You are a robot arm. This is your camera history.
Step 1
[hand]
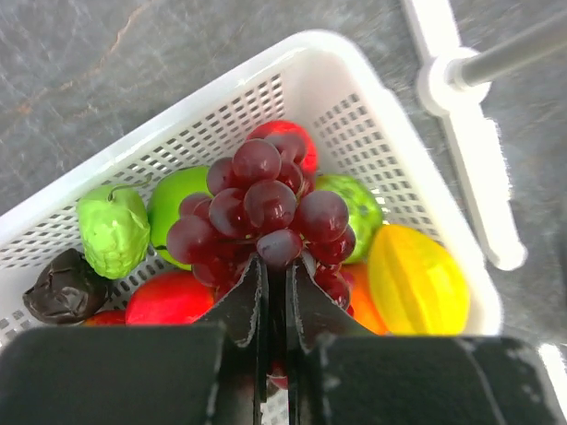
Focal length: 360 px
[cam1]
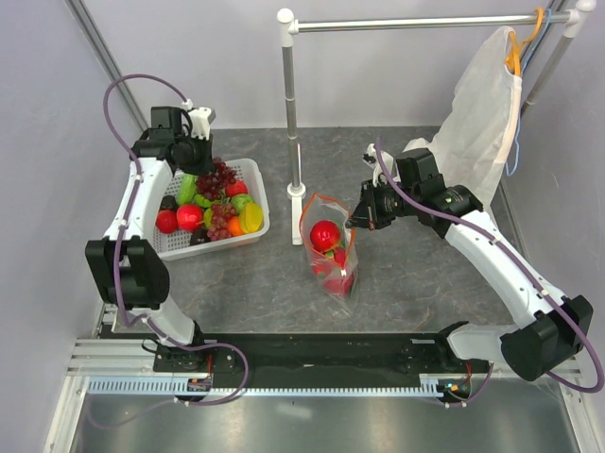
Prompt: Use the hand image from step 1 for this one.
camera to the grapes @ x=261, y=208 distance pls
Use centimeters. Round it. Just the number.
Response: 13

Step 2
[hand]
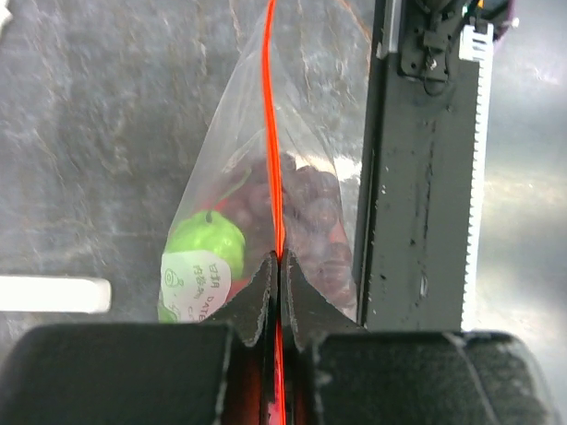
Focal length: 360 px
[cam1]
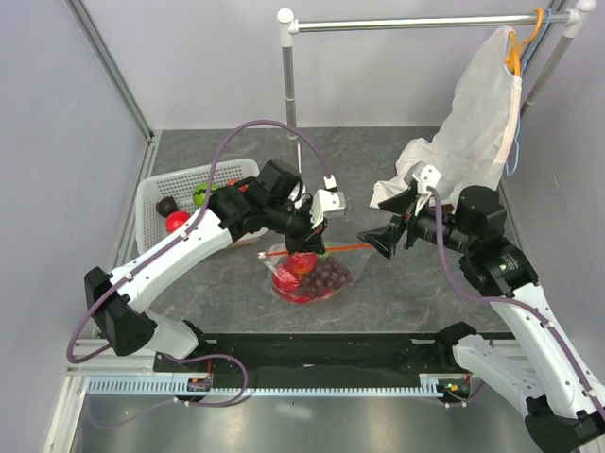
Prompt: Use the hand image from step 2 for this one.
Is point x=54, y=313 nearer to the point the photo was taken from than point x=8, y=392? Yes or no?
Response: No

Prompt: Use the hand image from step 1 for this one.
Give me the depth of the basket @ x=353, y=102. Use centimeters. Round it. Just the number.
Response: 25

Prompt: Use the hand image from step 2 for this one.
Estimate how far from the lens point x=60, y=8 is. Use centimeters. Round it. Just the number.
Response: 35

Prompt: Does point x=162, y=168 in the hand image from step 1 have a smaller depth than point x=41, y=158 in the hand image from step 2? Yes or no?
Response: Yes

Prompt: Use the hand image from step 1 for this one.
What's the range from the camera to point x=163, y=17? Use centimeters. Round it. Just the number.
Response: 32

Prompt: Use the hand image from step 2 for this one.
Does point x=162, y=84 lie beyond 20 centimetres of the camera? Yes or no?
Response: Yes

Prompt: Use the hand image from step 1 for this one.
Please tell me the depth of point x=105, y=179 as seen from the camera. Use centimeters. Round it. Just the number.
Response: 23

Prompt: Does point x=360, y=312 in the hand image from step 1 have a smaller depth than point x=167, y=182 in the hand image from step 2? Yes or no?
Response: Yes

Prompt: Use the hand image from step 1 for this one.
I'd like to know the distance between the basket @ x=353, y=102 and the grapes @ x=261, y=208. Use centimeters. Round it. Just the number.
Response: 15

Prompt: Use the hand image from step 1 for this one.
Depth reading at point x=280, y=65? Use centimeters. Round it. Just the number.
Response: 24

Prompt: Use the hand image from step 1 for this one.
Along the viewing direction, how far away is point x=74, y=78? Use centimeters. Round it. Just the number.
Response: 32

